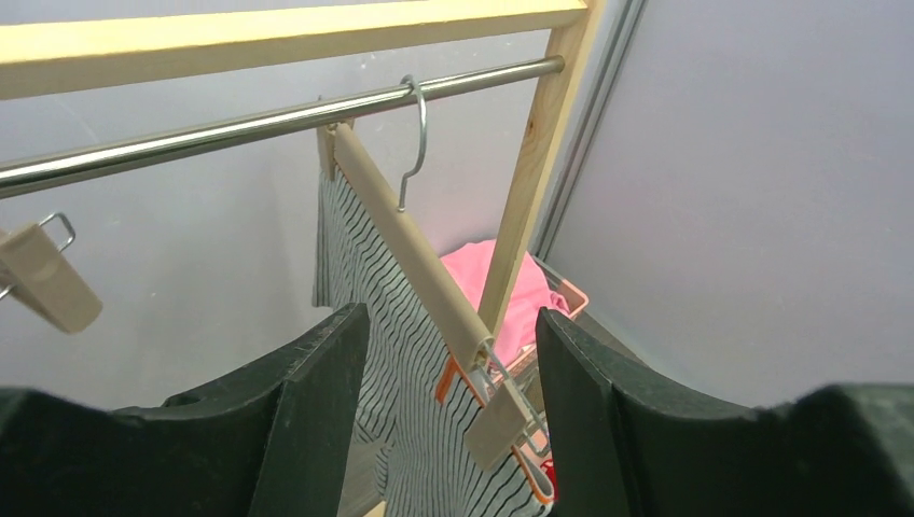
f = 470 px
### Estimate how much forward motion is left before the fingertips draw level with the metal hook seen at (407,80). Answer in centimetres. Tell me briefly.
Close to 11.8cm.

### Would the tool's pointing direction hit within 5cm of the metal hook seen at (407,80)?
yes

